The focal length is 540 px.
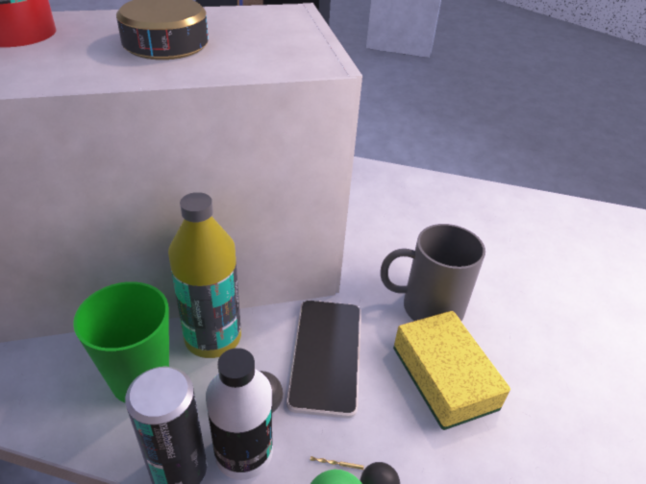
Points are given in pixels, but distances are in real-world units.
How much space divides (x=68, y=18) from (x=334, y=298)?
1.456ft

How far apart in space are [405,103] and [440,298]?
1954 mm

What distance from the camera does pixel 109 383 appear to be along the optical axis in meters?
0.54

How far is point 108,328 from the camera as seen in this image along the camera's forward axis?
564 mm

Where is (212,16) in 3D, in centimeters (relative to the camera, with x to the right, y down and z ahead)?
(-12.5, -25.5, 61.0)

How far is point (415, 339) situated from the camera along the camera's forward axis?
1.975ft

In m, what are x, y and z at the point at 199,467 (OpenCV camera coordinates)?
(-0.112, 0.204, 0.489)

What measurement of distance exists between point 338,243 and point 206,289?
175 mm

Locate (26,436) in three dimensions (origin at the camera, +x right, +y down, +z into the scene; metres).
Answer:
(-0.295, 0.194, 0.534)

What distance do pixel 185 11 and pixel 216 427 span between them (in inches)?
15.30

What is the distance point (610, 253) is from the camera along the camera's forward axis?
795mm

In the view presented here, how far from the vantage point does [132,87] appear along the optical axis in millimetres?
469

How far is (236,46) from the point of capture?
0.55 m

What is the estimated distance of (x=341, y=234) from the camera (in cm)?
63.9

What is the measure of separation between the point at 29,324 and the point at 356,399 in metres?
0.38

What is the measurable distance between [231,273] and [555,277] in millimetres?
458

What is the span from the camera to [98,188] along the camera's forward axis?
0.52 m

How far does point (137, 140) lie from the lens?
1.623ft
